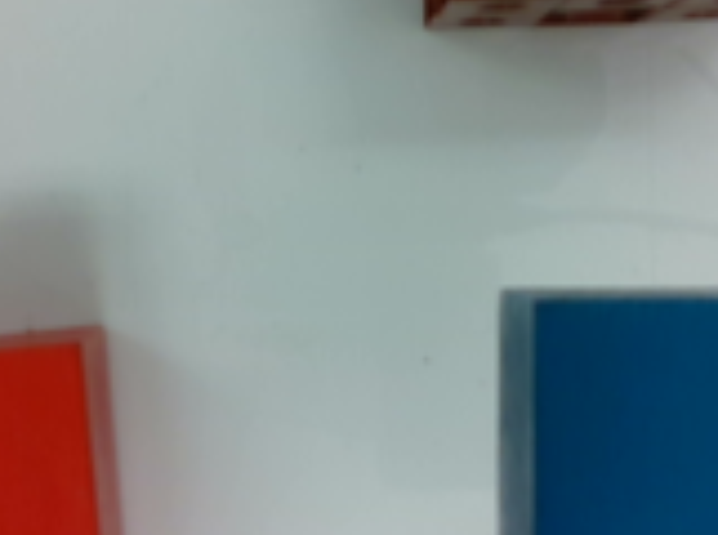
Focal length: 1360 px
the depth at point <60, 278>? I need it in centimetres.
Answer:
24.4
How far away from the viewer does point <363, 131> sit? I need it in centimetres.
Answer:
24.5
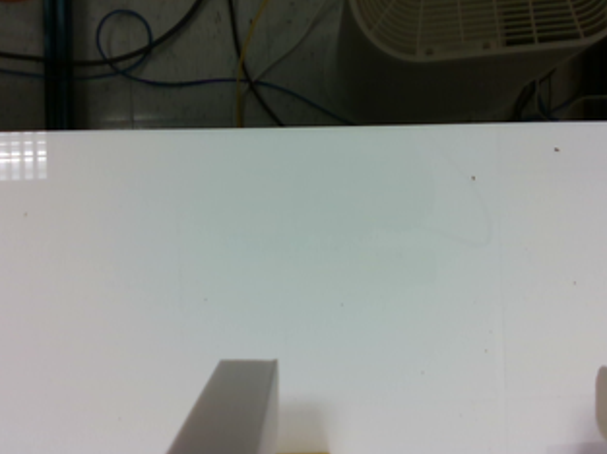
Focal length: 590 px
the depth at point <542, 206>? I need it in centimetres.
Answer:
32.3
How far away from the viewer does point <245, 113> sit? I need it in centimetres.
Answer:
128.0
